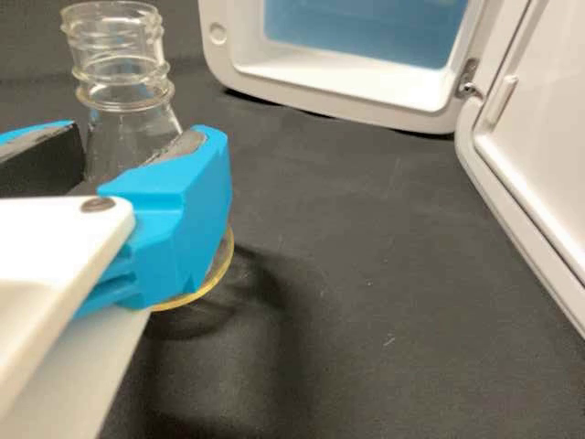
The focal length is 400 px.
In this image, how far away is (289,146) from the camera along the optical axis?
0.36 m

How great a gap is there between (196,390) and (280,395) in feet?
0.14

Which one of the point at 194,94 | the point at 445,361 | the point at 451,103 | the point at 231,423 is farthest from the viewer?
the point at 194,94

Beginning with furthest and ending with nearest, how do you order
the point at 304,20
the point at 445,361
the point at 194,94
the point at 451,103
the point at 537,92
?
the point at 304,20
the point at 194,94
the point at 451,103
the point at 537,92
the point at 445,361

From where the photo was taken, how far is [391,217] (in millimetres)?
301

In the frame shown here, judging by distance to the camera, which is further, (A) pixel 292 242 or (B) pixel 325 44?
(B) pixel 325 44

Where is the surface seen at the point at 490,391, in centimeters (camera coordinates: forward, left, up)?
(21.1, -10.5, -9.0)

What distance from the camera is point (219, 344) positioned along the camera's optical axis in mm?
223

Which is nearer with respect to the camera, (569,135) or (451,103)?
(569,135)

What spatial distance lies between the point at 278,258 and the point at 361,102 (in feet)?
0.63

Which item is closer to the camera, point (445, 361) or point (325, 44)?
point (445, 361)

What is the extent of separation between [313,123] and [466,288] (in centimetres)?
21.2

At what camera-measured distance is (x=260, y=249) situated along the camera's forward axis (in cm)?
27.3

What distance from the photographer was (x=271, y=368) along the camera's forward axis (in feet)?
0.70

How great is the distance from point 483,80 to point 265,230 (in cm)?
20.7

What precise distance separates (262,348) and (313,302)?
43 millimetres

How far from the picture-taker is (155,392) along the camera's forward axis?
8.00 inches

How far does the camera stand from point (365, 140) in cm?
37.2

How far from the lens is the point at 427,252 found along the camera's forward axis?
27.7 centimetres

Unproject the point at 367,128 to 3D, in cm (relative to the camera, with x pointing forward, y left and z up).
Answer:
(38.6, -7.7, 8.9)

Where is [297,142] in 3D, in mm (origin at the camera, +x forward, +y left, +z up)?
(366, -8, 72)

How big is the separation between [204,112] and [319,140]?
0.12 m

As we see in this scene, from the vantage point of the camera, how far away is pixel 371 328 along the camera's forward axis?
234 millimetres
